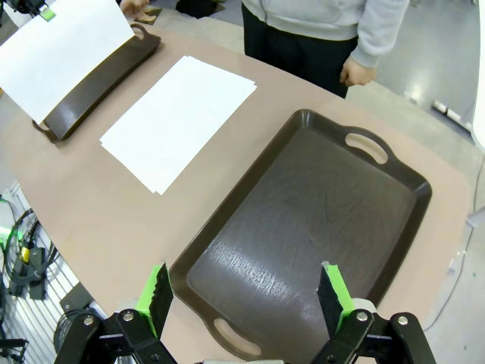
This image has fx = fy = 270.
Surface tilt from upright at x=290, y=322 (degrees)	90
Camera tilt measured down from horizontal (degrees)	66
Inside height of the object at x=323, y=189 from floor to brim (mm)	22
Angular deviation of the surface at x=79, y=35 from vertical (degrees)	20
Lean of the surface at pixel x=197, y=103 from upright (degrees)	90
